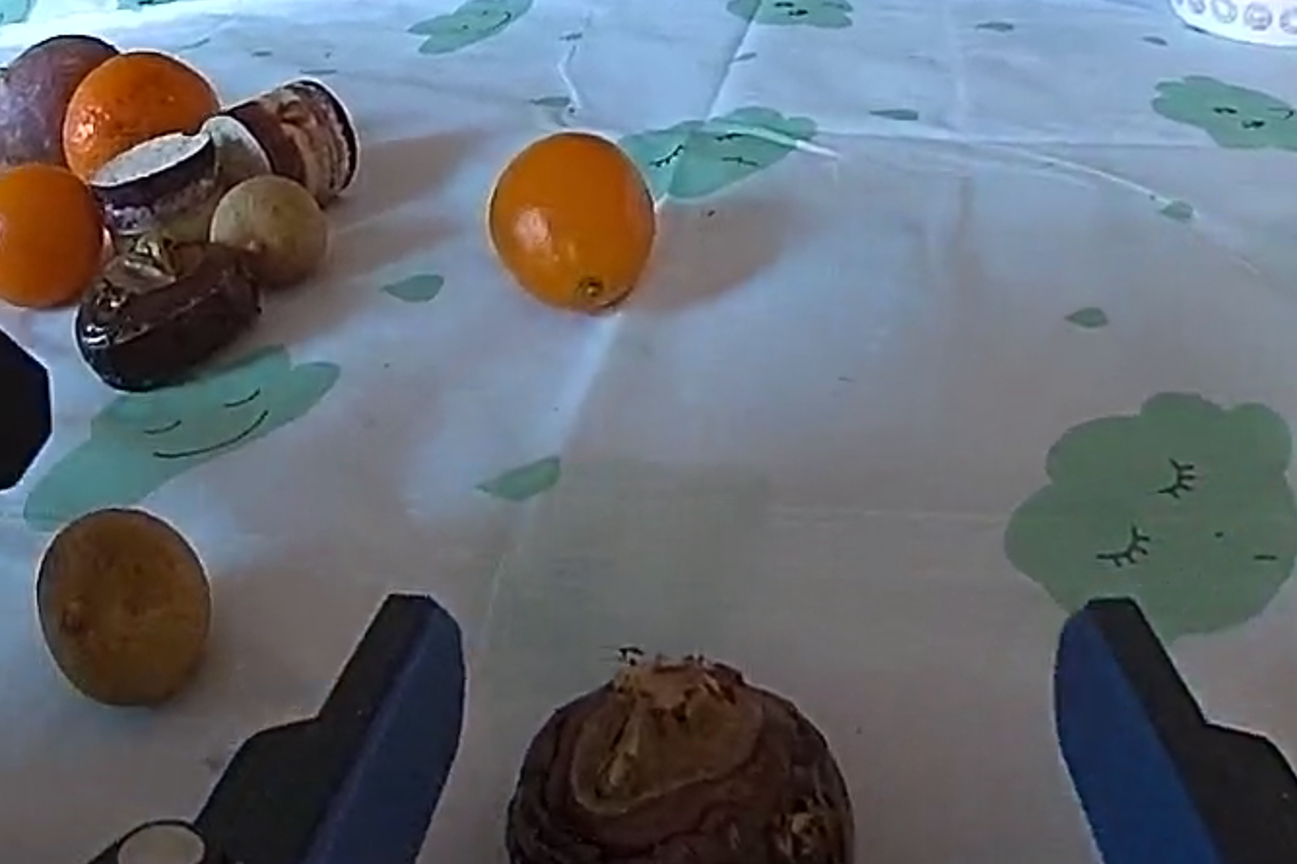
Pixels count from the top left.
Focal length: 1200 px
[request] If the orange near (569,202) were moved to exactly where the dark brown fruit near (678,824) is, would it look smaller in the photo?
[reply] no
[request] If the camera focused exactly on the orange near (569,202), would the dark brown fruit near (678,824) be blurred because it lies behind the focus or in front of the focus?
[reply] in front of the focus
